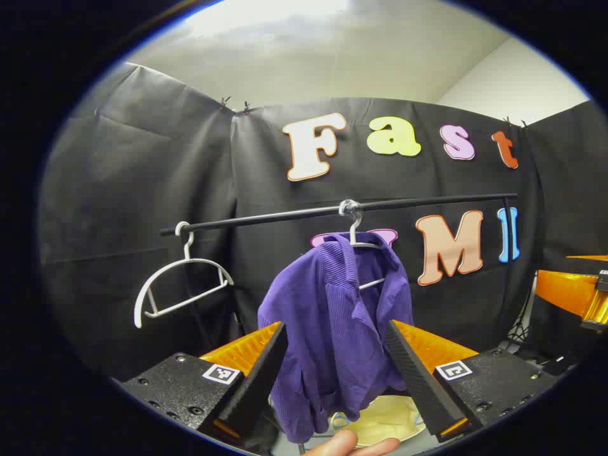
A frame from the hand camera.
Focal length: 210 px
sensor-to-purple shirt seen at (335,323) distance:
10.8 inches
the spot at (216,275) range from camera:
26.0 inches
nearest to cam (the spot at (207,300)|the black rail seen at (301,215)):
The black rail seen at (301,215)
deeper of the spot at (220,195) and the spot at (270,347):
The spot at (220,195)
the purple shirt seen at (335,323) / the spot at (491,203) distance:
33.0 inches
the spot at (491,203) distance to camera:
22.4 inches
